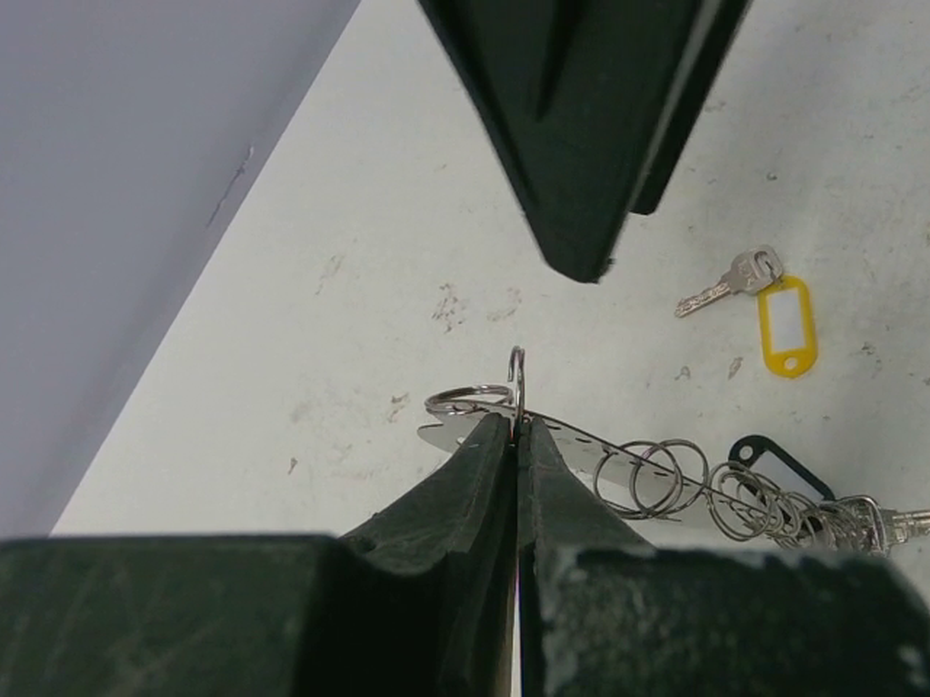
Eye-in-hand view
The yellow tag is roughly 22 mm across.
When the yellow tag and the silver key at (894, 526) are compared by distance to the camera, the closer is the silver key.
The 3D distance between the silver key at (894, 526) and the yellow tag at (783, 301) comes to 105 mm.
